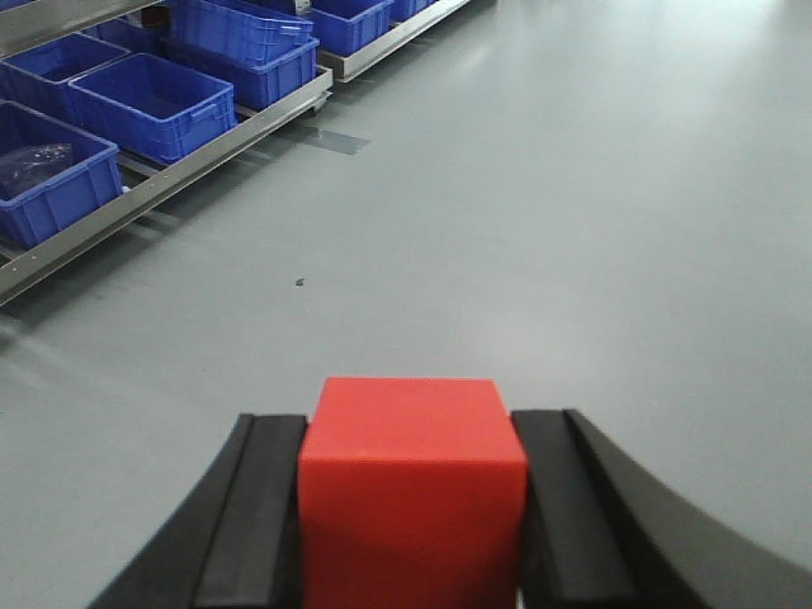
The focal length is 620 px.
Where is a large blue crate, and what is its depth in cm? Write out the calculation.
Location: (150, 121)
Edge pixels: (77, 79), (221, 133)
Apparent size = √((221 - 77)² + (133 - 79)²) = 154 px
Actual size ≈ 48.5 cm
Distance = focal length · actual size / apparent size = 620 · 48.5 / 154 = 195.3 cm
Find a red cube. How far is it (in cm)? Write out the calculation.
Location: (412, 466)
Edge pixels: (300, 493), (524, 493)
Apparent size = 524 - 300 = 224 px
Actual size ≈ 3.6 cm
Distance = focal length · actual size / apparent size = 620 · 3.6 / 224 = 10.0 cm
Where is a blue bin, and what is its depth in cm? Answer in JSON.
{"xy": [32, 216], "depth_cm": 161.6}
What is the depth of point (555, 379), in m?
1.462
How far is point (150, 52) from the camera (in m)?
2.346
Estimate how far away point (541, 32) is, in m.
3.254
